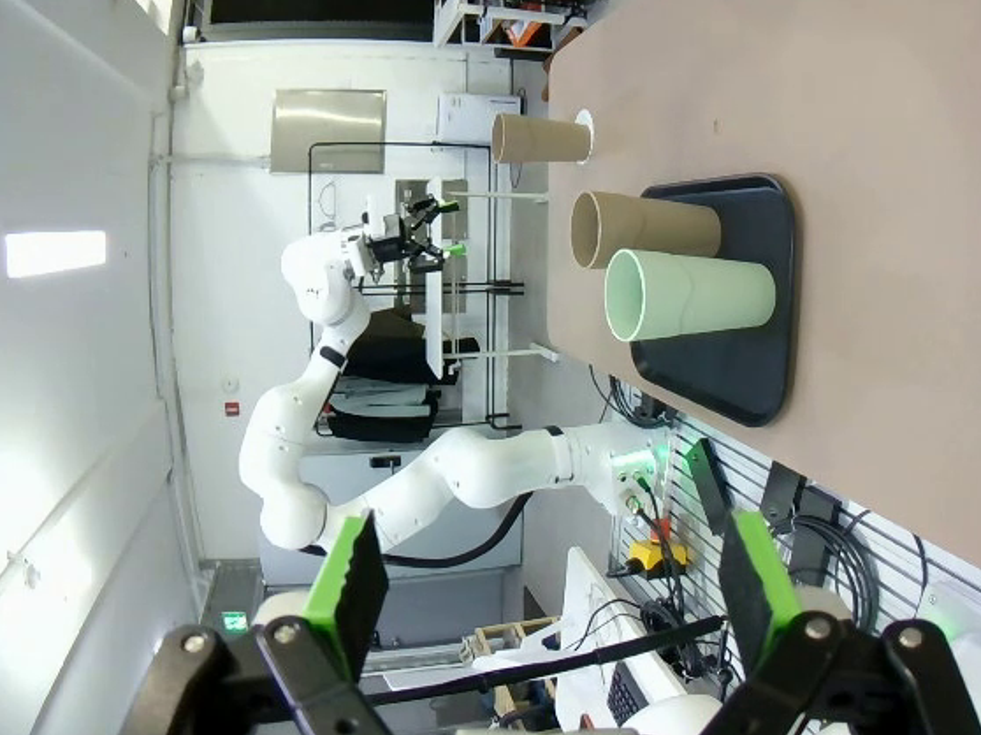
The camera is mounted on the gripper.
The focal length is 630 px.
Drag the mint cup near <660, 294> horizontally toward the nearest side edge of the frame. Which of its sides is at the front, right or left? Right
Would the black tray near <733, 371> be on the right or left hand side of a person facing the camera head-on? Left
